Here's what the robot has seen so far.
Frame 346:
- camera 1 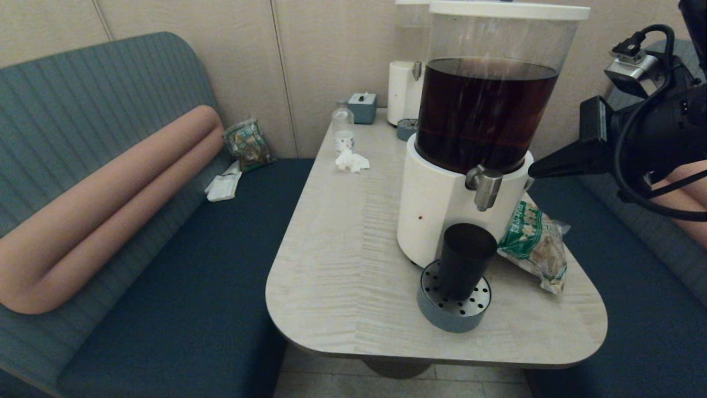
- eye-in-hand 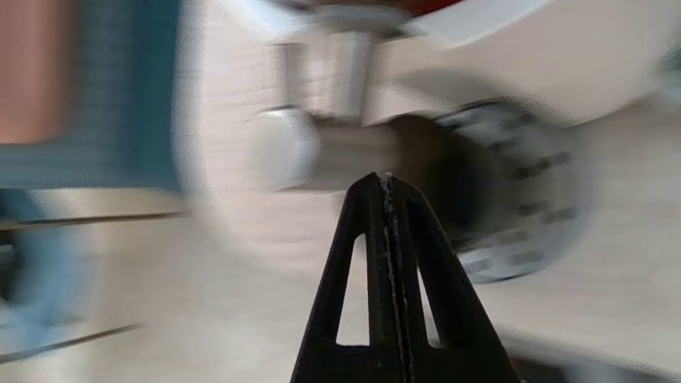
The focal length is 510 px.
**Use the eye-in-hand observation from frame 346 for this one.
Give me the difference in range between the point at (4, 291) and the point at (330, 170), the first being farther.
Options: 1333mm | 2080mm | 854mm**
1333mm

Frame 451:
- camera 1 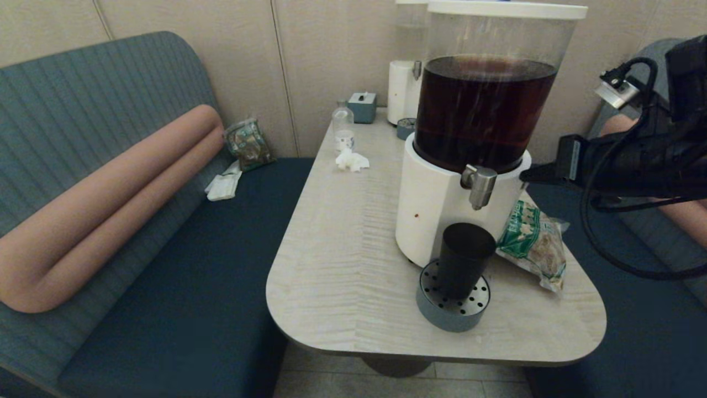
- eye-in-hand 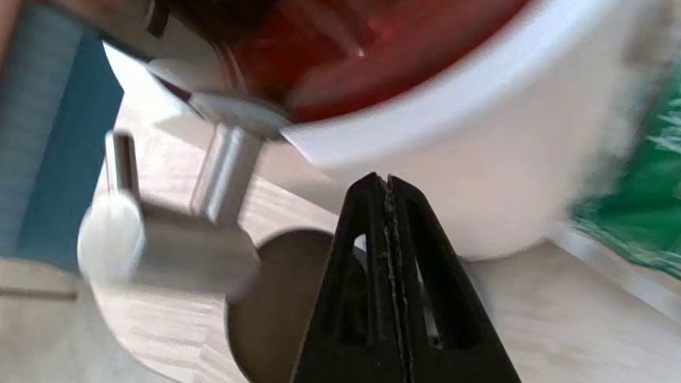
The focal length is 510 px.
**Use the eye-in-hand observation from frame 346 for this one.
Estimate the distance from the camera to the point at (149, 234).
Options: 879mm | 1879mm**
1879mm

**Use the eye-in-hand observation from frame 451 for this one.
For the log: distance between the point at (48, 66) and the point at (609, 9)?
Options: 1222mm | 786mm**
1222mm

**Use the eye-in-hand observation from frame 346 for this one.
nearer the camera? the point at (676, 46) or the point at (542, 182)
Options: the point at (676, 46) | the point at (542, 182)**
the point at (676, 46)

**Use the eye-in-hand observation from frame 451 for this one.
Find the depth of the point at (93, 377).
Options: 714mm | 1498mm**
1498mm

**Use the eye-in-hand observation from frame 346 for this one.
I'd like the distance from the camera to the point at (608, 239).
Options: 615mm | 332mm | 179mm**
332mm

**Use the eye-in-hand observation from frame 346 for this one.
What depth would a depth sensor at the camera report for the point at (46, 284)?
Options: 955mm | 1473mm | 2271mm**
1473mm

